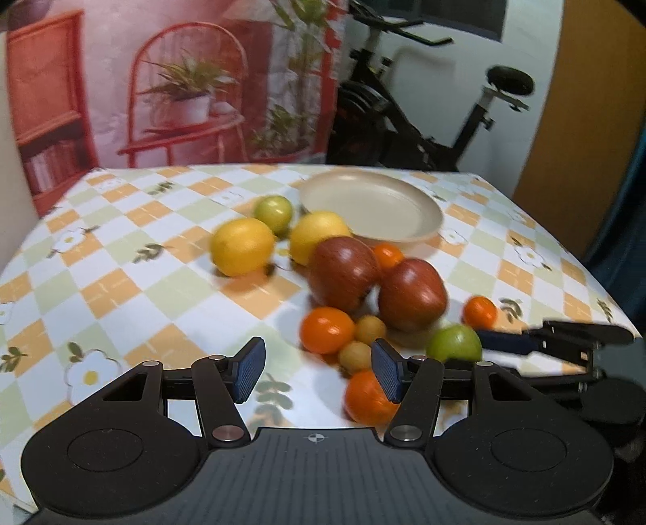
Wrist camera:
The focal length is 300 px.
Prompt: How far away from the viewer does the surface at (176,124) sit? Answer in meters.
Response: 0.764

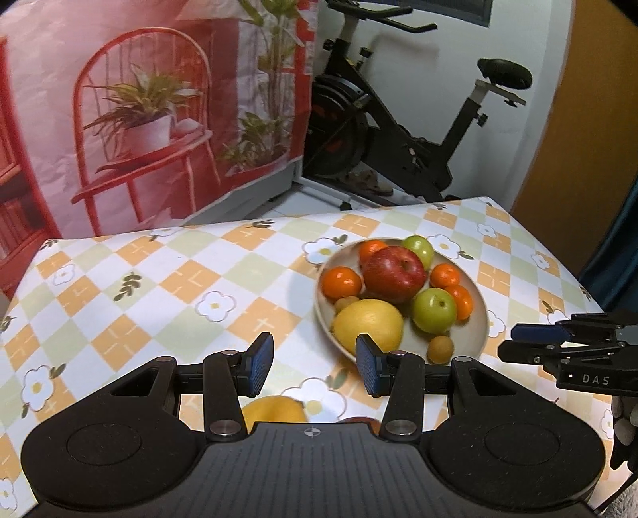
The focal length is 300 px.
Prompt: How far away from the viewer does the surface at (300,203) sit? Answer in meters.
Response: 1.371

